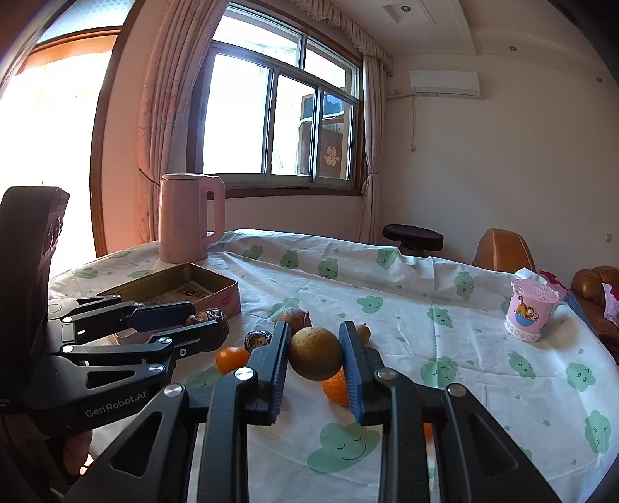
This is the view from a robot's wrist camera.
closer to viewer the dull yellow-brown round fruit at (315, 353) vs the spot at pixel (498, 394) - the dull yellow-brown round fruit at (315, 353)
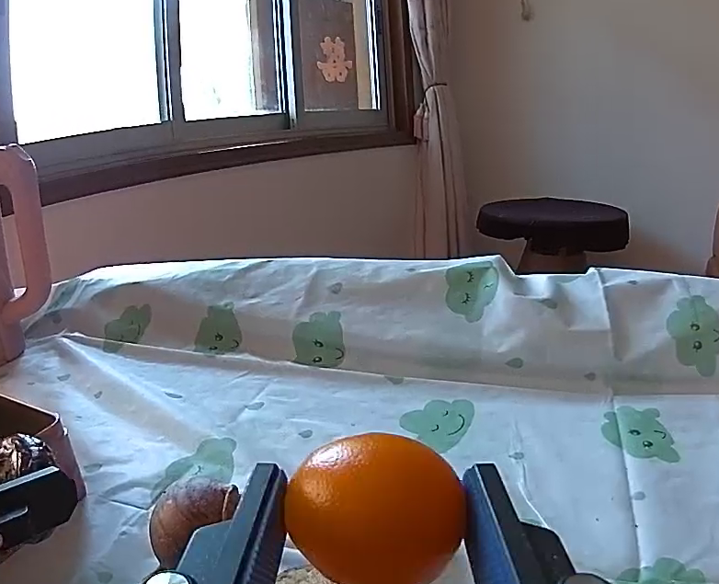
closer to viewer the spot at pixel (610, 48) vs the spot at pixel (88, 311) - the spot at pixel (88, 311)
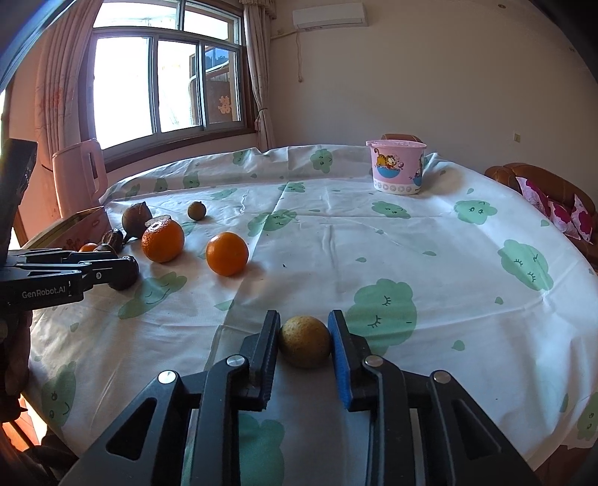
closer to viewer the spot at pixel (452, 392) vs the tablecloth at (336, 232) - the spot at pixel (452, 392)
